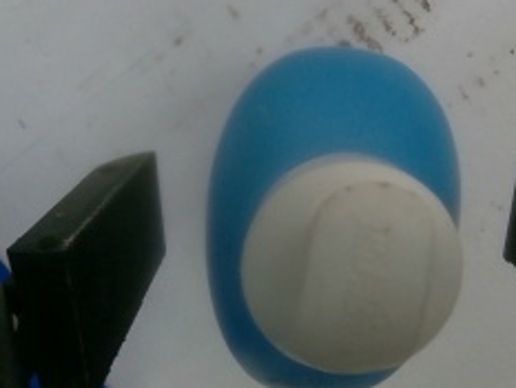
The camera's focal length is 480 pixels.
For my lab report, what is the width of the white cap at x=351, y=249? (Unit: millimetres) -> 31
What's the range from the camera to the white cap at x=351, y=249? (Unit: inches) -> 2.4
